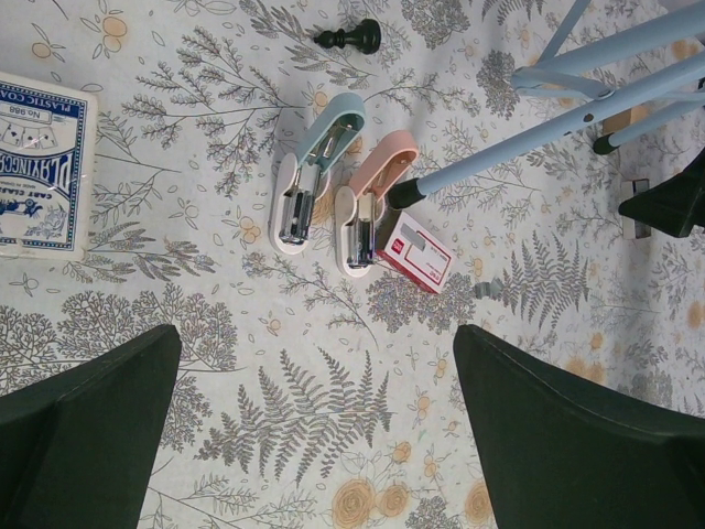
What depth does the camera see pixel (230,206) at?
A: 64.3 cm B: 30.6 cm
B: 30.6 cm
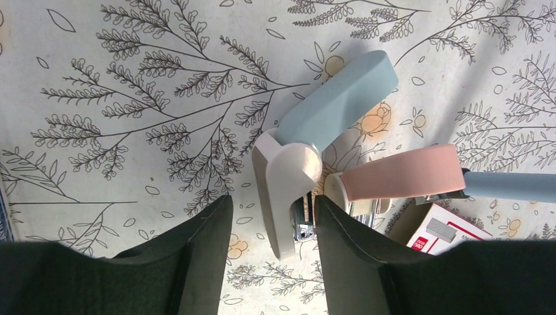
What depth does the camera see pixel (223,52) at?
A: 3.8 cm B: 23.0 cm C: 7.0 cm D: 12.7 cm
D: 12.7 cm
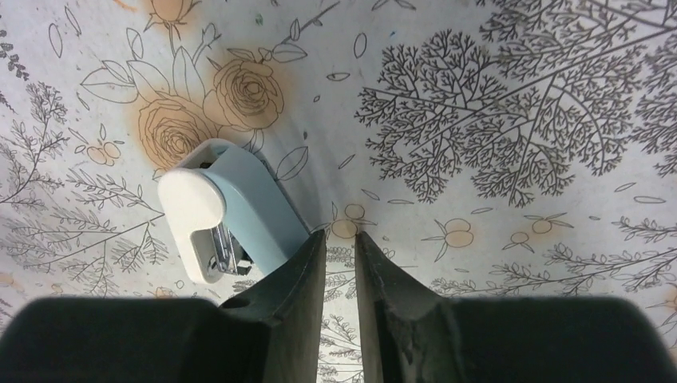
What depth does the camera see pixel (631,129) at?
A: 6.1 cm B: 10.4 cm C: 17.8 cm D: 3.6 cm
B: 10.4 cm
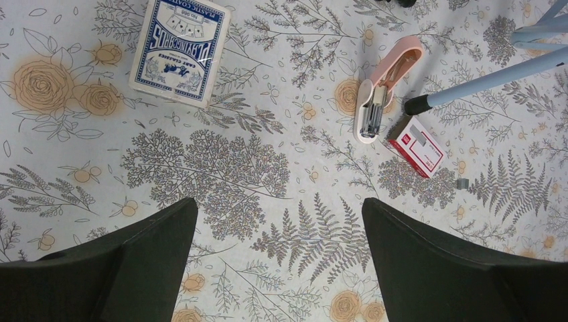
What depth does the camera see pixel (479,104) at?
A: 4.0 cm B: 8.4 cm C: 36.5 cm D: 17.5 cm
C: 36.5 cm
